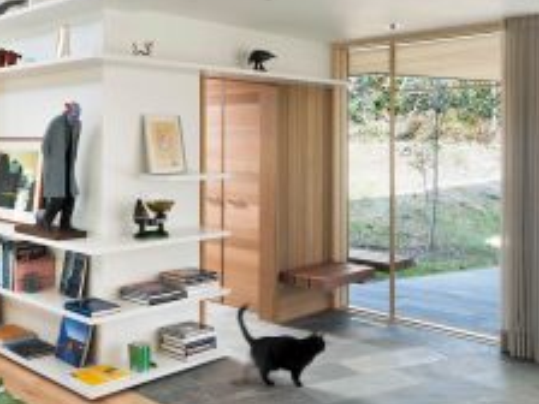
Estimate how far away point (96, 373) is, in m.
3.92
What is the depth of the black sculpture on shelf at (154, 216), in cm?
418.4
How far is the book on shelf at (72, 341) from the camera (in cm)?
411.3
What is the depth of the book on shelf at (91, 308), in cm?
390.7
